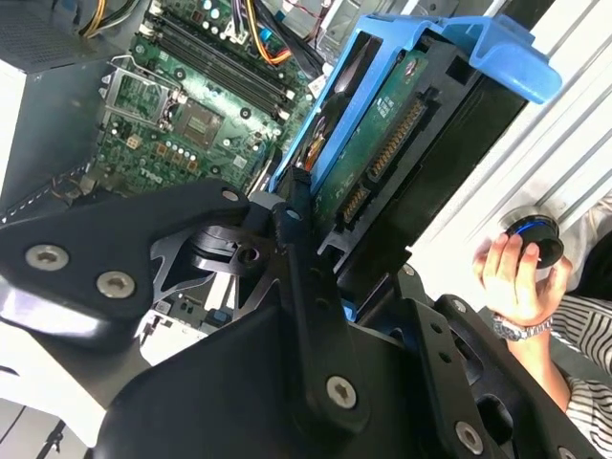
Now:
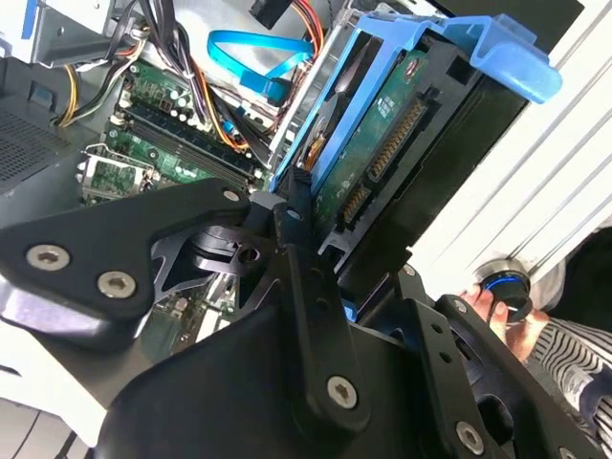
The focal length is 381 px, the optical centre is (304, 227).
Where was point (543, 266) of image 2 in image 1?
[572, 214]
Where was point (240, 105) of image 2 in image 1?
[279, 10]
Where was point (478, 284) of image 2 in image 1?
[504, 233]
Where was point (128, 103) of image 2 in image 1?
[159, 10]
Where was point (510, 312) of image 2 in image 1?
[539, 256]
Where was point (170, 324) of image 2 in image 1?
hidden
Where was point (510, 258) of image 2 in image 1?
[538, 205]
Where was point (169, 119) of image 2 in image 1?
[200, 32]
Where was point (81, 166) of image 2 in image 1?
[106, 80]
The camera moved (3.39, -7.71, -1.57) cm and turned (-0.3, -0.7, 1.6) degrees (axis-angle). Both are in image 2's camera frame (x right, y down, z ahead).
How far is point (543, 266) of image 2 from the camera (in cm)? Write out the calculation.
Match in image 1: (572, 214)
Lens distortion: small
Corrected for the turn = (572, 214) rotated by (0.3, 0.7, -1.6) degrees = (579, 204)
Disparity in y = 204 - 266 = -62 px
Pixels from centre = 204 - 227 = -23 px
Depth = (focal length × move down - pixels from centre × move ahead) / disparity = (381 × (-7.71) - (-23) × (-1.57)) / (-62) = (-2937.51 - 36.11) / (-62) = -2973.62 / (-62) = 48.0 cm
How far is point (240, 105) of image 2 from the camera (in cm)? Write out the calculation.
Match in image 1: (279, 10)
Lens distortion: small
Corrected for the turn = (279, 10) rotated by (0.3, 0.7, -1.6) degrees = (278, 8)
Disparity in y = 8 - 105 = -97 px
Pixels from centre = 8 - 227 = -219 px
Depth = (focal length × move down - pixels from centre × move ahead) / disparity = (381 × (-7.71) - (-219) × (-1.57)) / (-97) = (-2937.51 - 343.83) / (-97) = -3281.34 / (-97) = 33.8 cm
